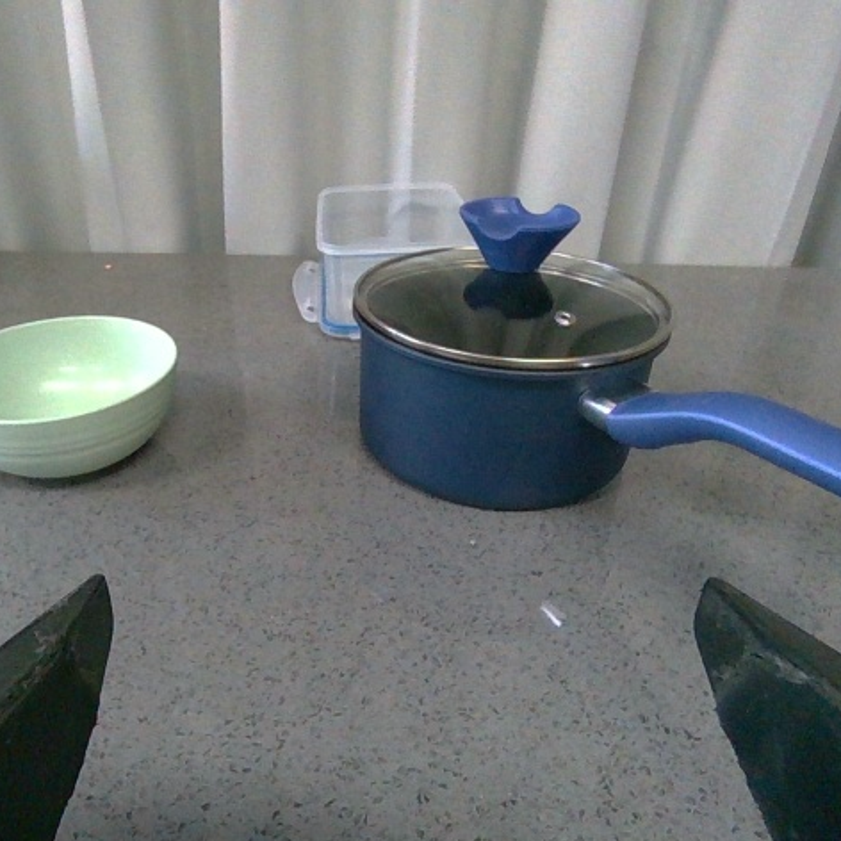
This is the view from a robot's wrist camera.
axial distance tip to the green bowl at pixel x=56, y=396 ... 329 mm
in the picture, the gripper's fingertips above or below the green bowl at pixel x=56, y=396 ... below
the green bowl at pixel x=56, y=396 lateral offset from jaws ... 186 mm left
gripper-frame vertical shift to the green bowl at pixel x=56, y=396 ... 135 mm down
